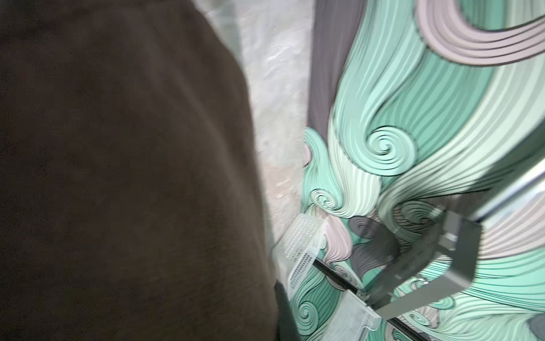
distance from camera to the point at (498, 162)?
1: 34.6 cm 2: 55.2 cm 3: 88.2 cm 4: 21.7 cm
1: 34.6 cm
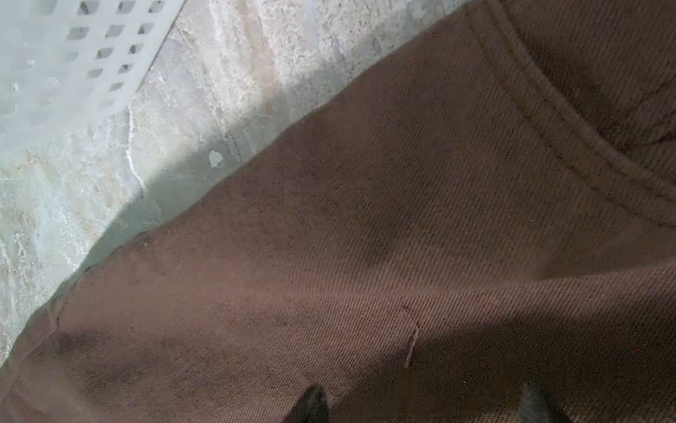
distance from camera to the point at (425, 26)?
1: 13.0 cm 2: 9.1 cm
1: 13.0 cm
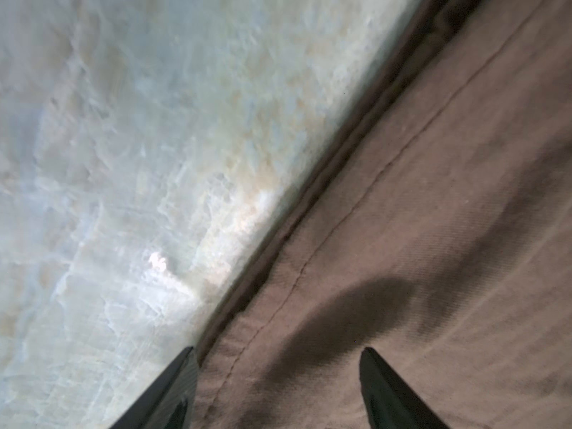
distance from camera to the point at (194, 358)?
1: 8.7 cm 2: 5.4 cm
1: 8.7 cm
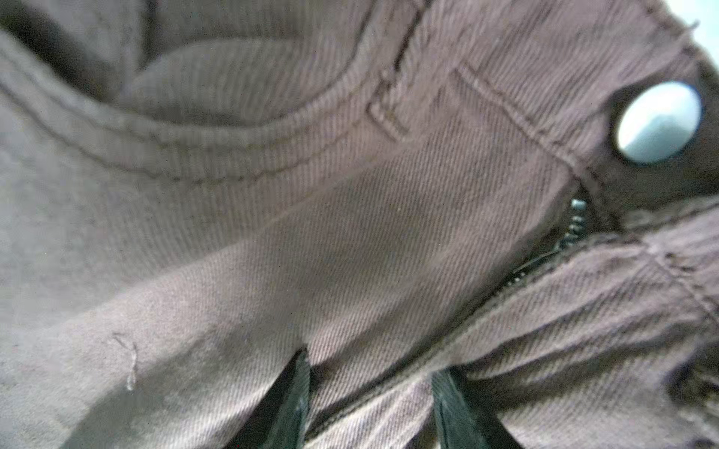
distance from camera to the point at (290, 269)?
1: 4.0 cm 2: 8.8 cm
2: 8.8 cm
